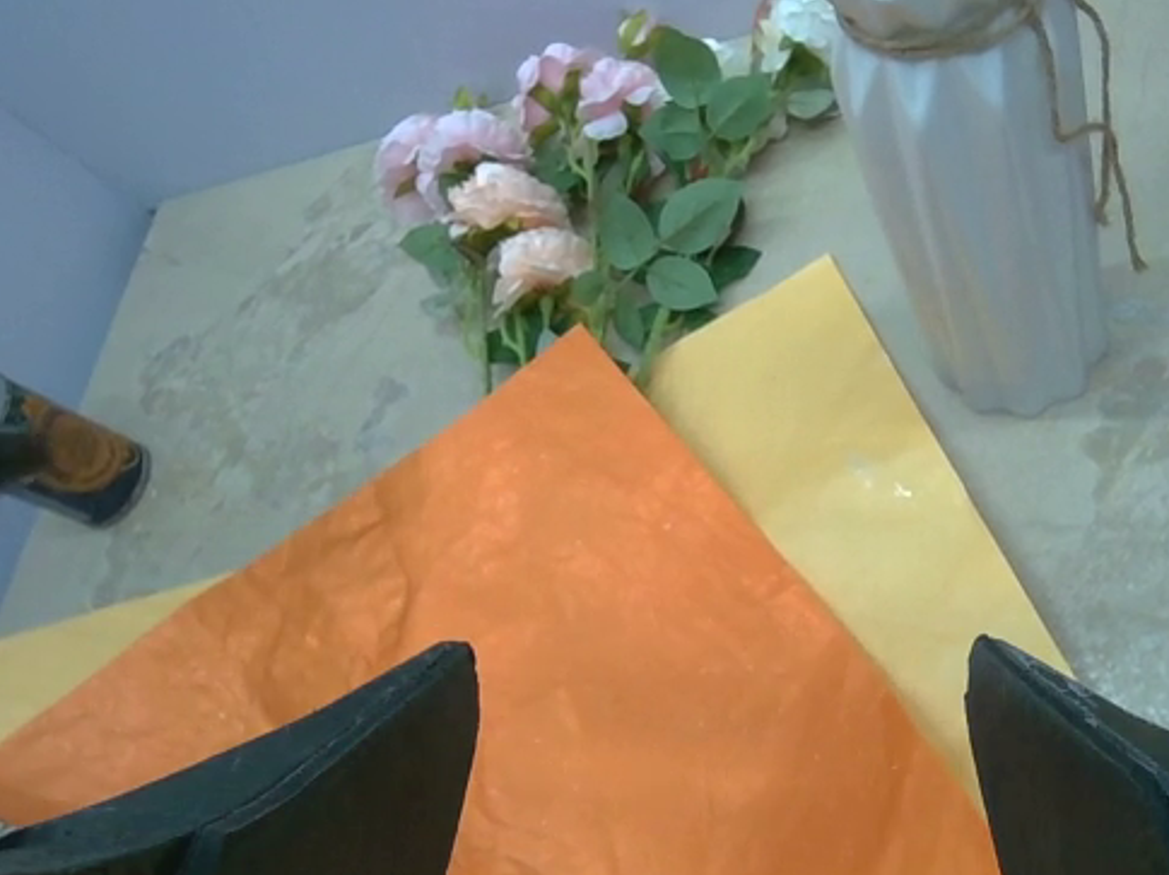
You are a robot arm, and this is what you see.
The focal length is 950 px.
Of the two, the orange paper at <721, 866> and the peach rose at <541, 259>, which one is farther back?
=> The peach rose
The peach rose at <541, 259>: how wide?
=> 1.4 inches
length the peach rose at <541, 259> please
=> 2.2 inches
Determine the distance from the orange paper at <721, 866> to the peach rose at <541, 259>.
=> 13.8 inches
